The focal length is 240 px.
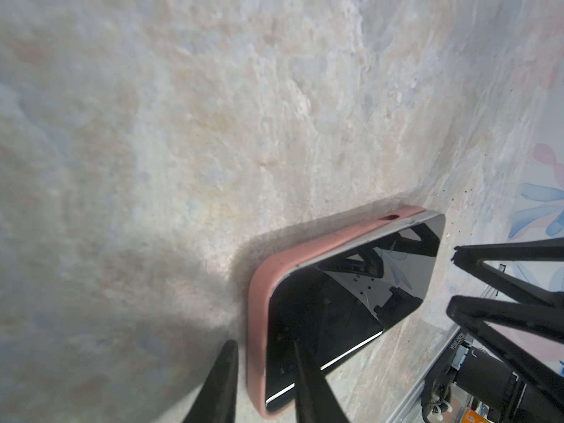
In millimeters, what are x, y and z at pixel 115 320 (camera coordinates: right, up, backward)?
(-48, -29, -64)

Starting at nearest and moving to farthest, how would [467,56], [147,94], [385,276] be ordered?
[147,94], [385,276], [467,56]

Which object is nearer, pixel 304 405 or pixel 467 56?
pixel 304 405

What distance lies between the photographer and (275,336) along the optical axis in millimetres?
91

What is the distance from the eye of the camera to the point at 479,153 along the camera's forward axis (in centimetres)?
25.6

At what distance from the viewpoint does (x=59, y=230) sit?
53 millimetres

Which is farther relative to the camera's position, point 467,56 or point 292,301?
point 467,56

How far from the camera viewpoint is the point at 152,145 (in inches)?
2.44

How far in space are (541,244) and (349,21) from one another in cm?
16.9

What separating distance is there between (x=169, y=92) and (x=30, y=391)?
0.264 feet

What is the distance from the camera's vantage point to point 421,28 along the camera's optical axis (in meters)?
0.135

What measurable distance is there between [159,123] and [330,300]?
9.2 cm

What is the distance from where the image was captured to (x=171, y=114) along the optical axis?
0.064m

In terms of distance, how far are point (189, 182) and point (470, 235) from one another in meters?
0.354

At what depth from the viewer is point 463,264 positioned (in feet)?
0.597

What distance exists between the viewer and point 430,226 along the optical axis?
149 millimetres

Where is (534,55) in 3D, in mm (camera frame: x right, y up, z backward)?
(292, 169, -302)

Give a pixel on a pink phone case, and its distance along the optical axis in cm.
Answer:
(257, 311), 8.7 cm
